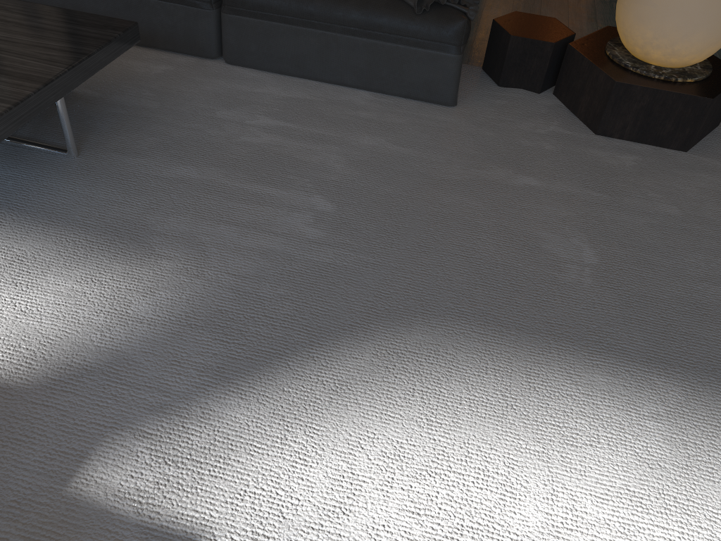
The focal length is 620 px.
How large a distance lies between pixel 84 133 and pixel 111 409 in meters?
1.22

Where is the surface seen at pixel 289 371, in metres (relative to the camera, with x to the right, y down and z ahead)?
(-0.17, 0.24, 1.50)

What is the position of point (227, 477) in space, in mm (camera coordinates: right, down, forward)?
(-275, 427, 1292)

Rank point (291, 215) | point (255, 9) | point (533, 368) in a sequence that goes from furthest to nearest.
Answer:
point (255, 9)
point (291, 215)
point (533, 368)

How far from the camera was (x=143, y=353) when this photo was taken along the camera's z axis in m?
1.51

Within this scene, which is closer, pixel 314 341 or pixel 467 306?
pixel 314 341

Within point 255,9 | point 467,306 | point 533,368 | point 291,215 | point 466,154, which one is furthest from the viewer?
point 255,9

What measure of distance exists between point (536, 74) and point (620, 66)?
358 mm

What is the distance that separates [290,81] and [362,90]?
0.31 meters

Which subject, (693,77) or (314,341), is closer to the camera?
(314,341)

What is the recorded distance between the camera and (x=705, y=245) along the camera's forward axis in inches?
79.8

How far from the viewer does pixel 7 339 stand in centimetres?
151

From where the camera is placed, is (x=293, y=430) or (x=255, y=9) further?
(x=255, y=9)

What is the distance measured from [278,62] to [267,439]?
5.93 feet

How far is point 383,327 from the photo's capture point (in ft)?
5.38

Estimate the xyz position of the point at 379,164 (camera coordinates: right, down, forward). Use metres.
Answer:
(0.07, -0.38, 2.23)

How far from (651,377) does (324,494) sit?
34.9 inches

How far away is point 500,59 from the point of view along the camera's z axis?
2748 millimetres

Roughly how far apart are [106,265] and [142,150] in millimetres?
586

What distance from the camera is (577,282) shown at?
184 centimetres

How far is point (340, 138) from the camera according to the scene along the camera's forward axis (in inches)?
92.0

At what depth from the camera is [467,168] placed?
226 cm

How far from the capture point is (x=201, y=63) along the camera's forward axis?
2716 mm
